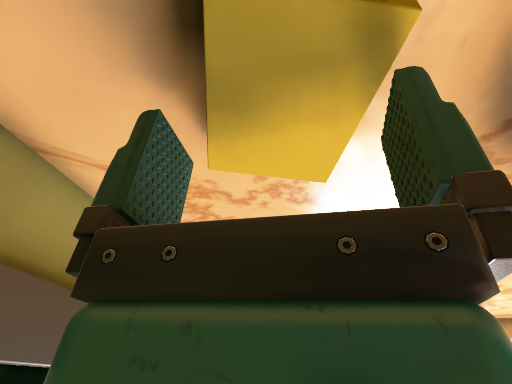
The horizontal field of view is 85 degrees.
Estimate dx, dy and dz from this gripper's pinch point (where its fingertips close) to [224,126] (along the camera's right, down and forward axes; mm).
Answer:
(-26, -5, 24)

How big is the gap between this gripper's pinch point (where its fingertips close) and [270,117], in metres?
0.019

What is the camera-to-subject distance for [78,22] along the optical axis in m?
0.138

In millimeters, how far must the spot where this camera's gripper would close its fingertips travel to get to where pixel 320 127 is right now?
34

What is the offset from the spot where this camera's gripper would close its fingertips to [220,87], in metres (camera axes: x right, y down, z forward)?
(-0.025, -0.019, 0.004)

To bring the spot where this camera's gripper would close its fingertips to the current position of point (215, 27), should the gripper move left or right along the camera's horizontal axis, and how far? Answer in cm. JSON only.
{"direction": "left", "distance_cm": 2.4}

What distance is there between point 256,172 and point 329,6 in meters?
0.102

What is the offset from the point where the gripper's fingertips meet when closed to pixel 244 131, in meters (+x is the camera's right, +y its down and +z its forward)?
(-0.015, -0.003, 0.027)

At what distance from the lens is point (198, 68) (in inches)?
6.10

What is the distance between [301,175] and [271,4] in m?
0.103

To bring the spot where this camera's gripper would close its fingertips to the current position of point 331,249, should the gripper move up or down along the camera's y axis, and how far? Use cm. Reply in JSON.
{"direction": "down", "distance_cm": 4.3}

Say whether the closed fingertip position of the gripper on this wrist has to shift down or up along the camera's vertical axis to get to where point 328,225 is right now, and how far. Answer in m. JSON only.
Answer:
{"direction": "down", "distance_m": 0.038}

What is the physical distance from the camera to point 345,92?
13.1 cm

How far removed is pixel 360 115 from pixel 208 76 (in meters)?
0.077

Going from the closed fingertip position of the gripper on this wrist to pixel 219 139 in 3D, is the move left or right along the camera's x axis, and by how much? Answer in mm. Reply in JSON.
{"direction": "left", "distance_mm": 29}

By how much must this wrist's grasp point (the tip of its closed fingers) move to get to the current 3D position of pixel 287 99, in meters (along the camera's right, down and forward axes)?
(0.007, -0.014, 0.008)

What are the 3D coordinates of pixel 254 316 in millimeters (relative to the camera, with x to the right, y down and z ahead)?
(0, 26, 57)

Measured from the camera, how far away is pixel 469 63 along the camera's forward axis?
14.5 centimetres

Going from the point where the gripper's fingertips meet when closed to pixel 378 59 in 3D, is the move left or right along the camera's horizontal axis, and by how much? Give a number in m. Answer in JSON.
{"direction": "right", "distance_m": 0.043}

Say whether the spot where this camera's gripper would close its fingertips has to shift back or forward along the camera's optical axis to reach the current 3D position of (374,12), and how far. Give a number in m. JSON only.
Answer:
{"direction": "back", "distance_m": 0.025}
